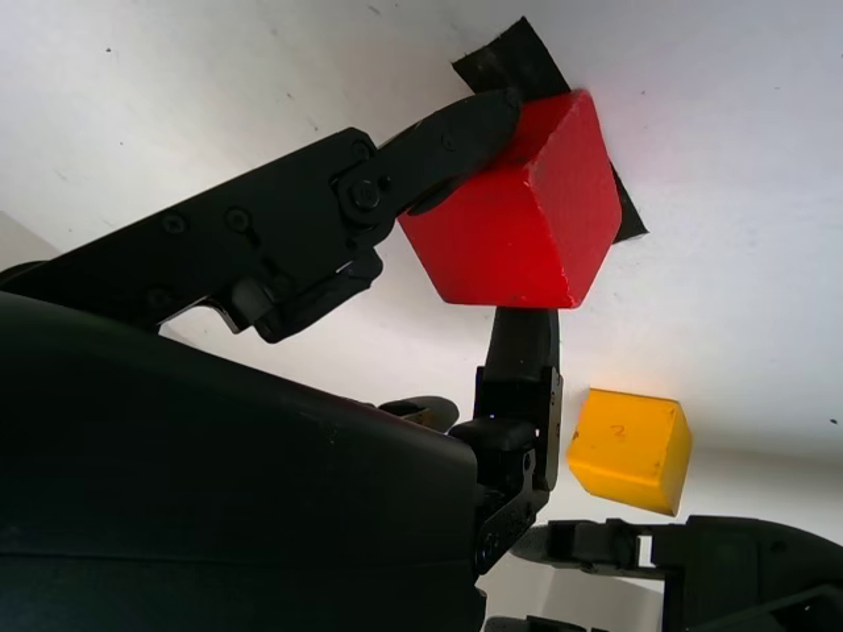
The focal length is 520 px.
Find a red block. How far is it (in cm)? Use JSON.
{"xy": [522, 237], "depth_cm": 12.8}
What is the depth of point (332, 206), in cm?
9.0
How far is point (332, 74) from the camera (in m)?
0.184
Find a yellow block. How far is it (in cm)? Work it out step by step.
Location: (630, 447)
Edges: (574, 435), (688, 462)
Span in pixels = sqrt((688 - 574)^2 + (462 - 435)^2) = 117 px
True span ≈ 6.2 cm
Depth = focal length * true span / span in pixels = 520 * 6.2 / 117 = 27.6 cm
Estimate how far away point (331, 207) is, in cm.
9.0
